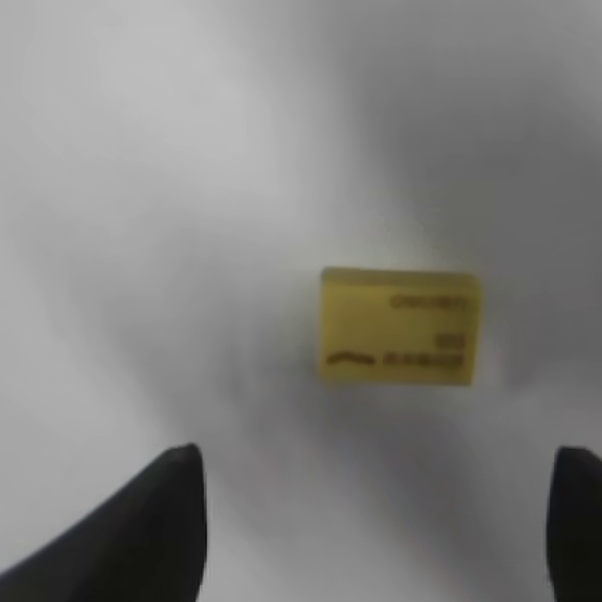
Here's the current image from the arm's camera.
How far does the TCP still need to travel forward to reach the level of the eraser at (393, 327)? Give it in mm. 27mm.
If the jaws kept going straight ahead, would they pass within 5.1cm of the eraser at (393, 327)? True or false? True.
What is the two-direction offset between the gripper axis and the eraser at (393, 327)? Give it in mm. Right 4mm, then up 24mm.
